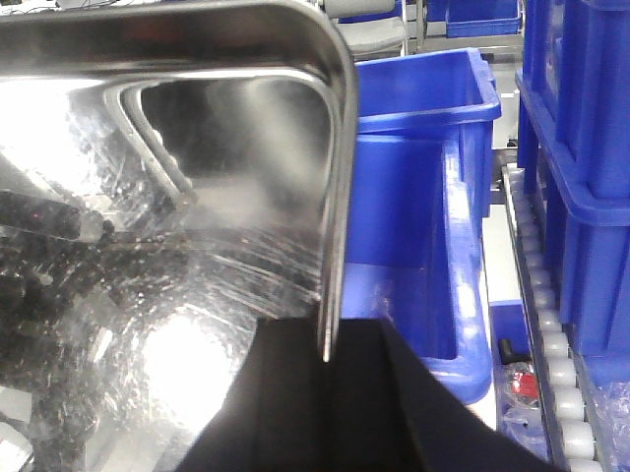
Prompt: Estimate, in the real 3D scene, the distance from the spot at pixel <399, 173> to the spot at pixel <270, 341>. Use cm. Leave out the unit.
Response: 48.9

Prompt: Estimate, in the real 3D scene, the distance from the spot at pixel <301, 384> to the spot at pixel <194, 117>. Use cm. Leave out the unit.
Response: 14.7

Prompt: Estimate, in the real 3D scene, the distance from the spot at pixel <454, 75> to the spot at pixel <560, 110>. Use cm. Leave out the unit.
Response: 37.5

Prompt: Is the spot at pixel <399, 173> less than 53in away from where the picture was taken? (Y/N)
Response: Y

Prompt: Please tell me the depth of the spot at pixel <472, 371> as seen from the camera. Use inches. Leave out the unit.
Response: 11.1

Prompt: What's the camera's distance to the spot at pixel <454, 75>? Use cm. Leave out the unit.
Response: 81.6

